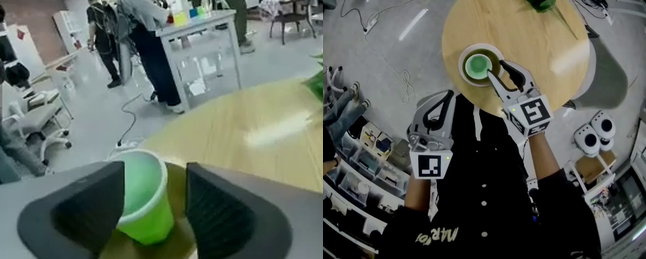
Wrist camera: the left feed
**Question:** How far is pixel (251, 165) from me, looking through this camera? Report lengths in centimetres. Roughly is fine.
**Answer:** Estimated at 22 centimetres.

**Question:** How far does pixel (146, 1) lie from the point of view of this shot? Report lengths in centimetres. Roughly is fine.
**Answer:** That's 118 centimetres.

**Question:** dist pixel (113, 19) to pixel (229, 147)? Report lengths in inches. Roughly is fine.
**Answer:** Looks like 63 inches.

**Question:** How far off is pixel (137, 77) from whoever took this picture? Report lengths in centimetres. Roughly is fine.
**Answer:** I'd estimate 291 centimetres.

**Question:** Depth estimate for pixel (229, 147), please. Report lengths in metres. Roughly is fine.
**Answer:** Close to 0.26 metres.

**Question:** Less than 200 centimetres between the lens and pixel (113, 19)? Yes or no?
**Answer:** yes

